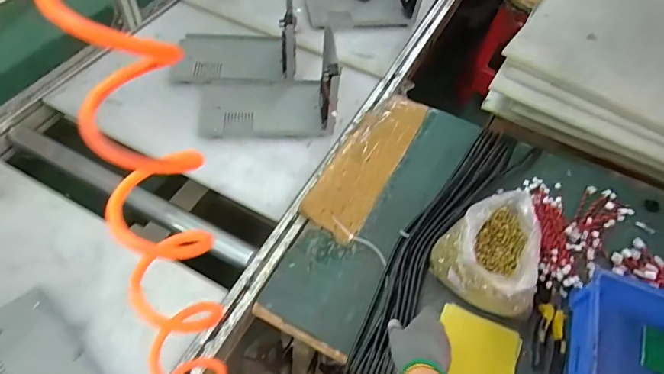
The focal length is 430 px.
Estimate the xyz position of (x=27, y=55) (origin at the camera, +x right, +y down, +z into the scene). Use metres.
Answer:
(-0.695, -0.300, 0.987)

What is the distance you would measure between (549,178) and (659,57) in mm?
433

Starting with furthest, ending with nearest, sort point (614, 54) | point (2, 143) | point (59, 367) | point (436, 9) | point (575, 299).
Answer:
point (436, 9) → point (614, 54) → point (2, 143) → point (575, 299) → point (59, 367)

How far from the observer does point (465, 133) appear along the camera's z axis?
3.121 feet

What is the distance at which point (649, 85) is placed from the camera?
0.975 meters

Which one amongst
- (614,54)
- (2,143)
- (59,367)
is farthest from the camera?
(614,54)

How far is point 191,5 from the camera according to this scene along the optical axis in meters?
1.182

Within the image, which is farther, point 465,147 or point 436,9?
point 436,9

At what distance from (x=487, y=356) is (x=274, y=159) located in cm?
53.0

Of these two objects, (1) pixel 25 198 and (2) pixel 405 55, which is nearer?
(1) pixel 25 198

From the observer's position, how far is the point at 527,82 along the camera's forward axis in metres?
0.939

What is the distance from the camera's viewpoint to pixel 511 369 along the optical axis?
0.676m

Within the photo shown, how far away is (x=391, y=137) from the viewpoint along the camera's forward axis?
0.939 m

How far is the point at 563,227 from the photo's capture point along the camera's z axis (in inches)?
32.70

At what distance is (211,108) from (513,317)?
0.709 metres

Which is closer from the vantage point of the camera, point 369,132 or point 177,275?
point 177,275

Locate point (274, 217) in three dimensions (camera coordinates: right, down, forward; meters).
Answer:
(-0.108, 0.058, 0.812)

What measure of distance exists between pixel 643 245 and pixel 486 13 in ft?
5.293

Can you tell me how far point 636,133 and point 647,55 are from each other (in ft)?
0.841

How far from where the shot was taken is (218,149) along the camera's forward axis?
2.902 ft

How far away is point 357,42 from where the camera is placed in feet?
3.583

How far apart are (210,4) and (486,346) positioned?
1.093 metres

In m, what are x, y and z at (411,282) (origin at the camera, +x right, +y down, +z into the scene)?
(0.136, 0.162, 0.740)
